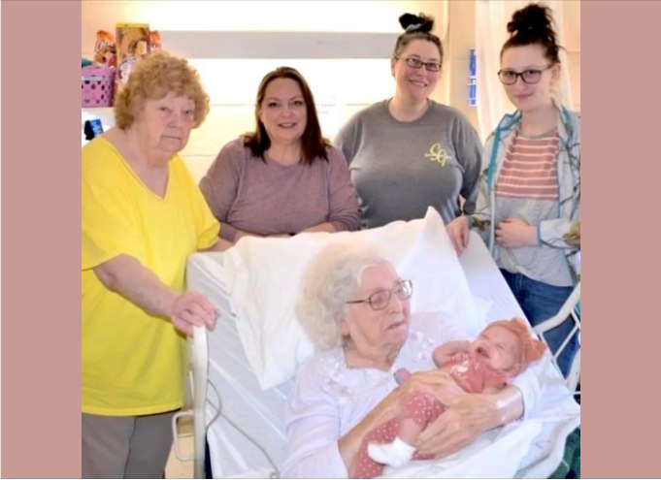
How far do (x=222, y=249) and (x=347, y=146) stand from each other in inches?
29.4

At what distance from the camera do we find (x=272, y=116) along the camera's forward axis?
244 centimetres

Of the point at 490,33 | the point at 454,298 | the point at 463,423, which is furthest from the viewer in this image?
the point at 490,33

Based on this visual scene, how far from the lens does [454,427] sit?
1497 millimetres

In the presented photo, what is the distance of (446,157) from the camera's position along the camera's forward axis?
2.66 m

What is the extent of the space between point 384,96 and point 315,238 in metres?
1.70

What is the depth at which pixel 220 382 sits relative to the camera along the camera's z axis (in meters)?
1.79

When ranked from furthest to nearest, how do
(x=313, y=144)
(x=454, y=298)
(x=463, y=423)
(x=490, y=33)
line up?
1. (x=490, y=33)
2. (x=313, y=144)
3. (x=454, y=298)
4. (x=463, y=423)

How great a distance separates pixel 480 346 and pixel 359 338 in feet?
0.87

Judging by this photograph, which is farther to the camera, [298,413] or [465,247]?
[465,247]

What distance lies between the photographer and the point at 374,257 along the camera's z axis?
179 centimetres

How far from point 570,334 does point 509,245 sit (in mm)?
294

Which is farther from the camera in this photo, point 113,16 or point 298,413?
point 113,16

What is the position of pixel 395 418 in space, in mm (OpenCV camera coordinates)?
(125, 343, 1497)

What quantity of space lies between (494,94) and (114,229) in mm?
1937

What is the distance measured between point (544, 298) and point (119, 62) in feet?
6.38

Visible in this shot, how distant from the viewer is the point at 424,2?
354cm

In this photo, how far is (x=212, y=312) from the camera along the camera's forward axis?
5.46 feet

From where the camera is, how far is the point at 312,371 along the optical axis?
1.71m

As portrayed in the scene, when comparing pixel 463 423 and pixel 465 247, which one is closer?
pixel 463 423

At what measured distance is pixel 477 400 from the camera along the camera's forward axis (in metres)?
1.54

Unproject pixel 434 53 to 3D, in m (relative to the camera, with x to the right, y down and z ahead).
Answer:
(0.35, -0.63, 2.64)

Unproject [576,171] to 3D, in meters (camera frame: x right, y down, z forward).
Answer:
(0.64, -0.18, 2.02)
